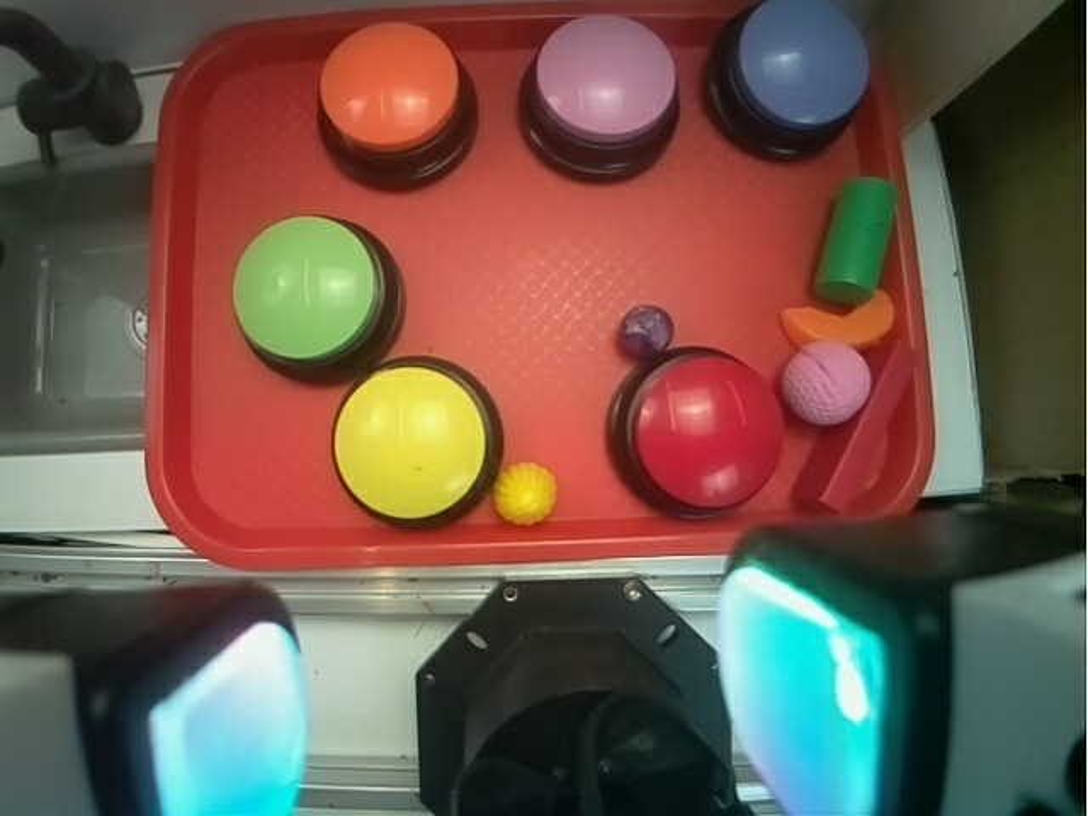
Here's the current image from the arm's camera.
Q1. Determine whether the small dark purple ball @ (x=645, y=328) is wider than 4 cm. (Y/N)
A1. N

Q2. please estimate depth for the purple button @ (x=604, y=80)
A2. 27.9 cm

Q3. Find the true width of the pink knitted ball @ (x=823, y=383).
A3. 4.3 cm

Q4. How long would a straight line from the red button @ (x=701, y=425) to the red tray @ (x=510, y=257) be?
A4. 13.5 cm

